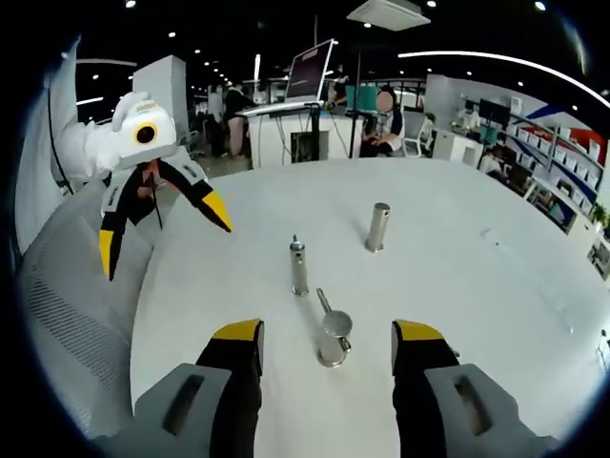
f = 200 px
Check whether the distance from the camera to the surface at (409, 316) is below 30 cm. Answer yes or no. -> Yes
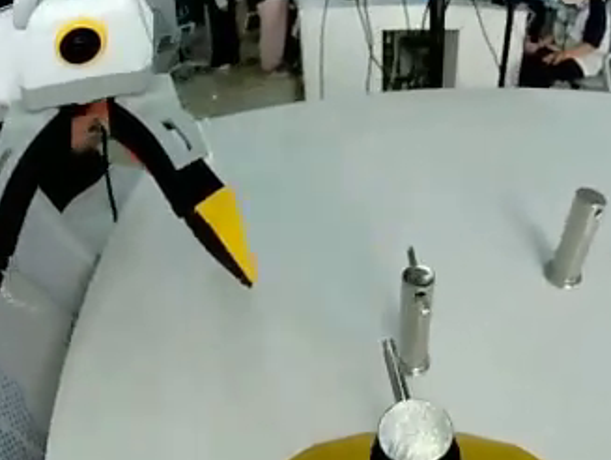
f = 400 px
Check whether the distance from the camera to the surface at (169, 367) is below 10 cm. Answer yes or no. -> No
